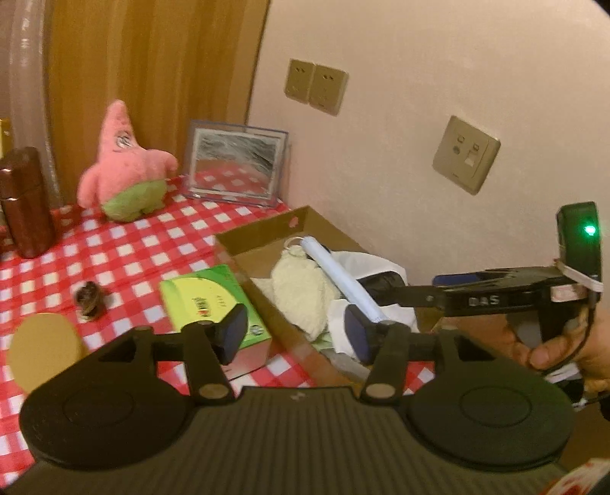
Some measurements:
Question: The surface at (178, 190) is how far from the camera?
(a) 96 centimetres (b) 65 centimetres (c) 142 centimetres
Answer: b

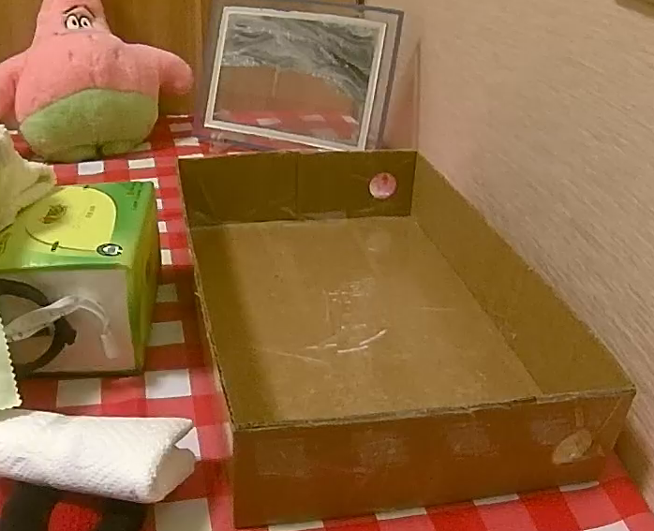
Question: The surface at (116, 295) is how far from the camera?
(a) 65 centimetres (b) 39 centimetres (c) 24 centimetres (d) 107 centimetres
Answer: b

